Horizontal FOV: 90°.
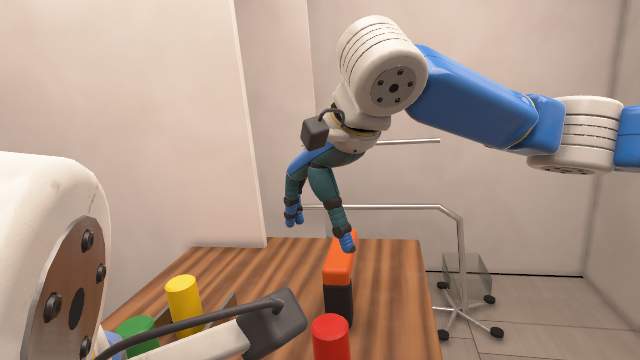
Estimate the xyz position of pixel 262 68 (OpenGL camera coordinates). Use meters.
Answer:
(-0.295, 0.572, -1.649)

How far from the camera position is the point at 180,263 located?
914 mm

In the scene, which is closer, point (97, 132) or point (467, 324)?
point (97, 132)

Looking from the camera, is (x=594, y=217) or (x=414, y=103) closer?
(x=414, y=103)

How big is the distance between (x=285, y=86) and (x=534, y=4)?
132.7 centimetres

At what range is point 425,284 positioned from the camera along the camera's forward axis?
728 millimetres

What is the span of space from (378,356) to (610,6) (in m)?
2.024

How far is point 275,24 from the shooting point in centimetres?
157.6

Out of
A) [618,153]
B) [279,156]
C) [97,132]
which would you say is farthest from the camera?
[279,156]

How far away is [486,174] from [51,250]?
2116 millimetres

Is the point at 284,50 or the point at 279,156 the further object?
the point at 279,156

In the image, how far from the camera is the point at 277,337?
0.109 meters

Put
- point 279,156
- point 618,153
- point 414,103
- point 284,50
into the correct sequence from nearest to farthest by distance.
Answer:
point 414,103 < point 618,153 < point 284,50 < point 279,156

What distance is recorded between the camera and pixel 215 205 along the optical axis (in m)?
0.955

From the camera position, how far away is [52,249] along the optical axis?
2.42 inches

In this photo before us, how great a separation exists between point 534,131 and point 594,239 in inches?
78.40

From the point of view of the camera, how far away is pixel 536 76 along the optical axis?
1.713 metres

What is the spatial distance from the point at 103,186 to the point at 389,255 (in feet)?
2.966

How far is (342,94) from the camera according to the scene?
331mm

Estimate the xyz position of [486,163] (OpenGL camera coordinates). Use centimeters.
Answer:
(97.7, 9.7, -188.7)

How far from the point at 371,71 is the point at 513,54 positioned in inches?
72.39

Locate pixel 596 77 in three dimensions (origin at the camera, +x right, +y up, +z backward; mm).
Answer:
(1429, 530, -1661)

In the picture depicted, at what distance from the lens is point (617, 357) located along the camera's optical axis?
1397 millimetres
